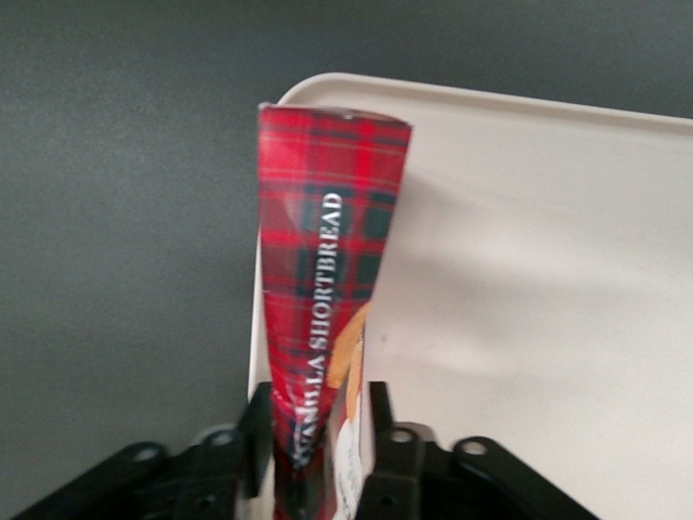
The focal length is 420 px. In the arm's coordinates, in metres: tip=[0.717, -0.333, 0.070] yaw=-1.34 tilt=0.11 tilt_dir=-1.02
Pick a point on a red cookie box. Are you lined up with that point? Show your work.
Red cookie box: pixel (325, 293)
Spot straight below the gripper: (318, 400)
Offset right in the picture ≈ 0.001 m
Offset up in the picture ≈ 0.053 m
Picture right, in the arm's axes = (cos(yaw), sin(yaw)) = (cos(-1.34), sin(-1.34)) = (0.229, -0.973)
Picture up, in the arm's axes = (-sin(yaw), cos(yaw)) = (0.973, 0.229)
Move = offset right × picture right + offset up × picture up = 0.001 × (0.229, -0.973) + 0.053 × (0.973, 0.229) = (0.052, 0.011) m
Target = tip + move = (0.717, -0.333) + (0.052, 0.011) = (0.769, -0.322) m
Distance to move = √(0.052² + 0.011²) = 0.053 m
Lined up (within 0.02 m)? 0.053 ≥ 0.02, so no
